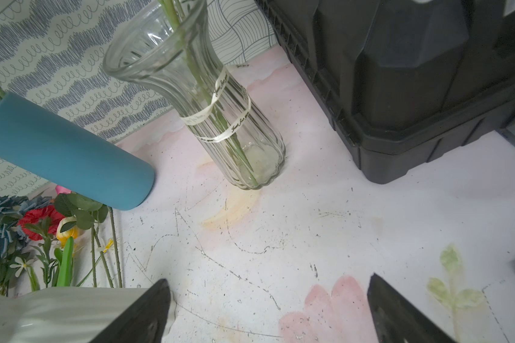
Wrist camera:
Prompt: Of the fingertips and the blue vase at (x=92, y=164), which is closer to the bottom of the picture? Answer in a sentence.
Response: The fingertips are nearer the bottom of the picture than the blue vase at (x=92, y=164).

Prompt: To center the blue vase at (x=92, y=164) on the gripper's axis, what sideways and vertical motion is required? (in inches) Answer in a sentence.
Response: In the gripper frame, pointing the fingers straight at the blue vase at (x=92, y=164) calls for a shift of 10.7 inches to the left and 1.7 inches down.

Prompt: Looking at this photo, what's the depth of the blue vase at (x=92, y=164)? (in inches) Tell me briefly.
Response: About 12.4 inches.

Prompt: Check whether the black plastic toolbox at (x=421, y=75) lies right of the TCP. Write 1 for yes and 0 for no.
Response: 1

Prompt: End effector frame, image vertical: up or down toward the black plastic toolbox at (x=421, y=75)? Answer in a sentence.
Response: Head up to aim at the black plastic toolbox at (x=421, y=75).

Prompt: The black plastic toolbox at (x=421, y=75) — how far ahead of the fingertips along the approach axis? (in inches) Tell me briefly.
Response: 2.7 inches ahead.

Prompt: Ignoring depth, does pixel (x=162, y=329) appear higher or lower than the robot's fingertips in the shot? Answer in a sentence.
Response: In the shot, pixel (x=162, y=329) appears lower than the robot's fingertips.

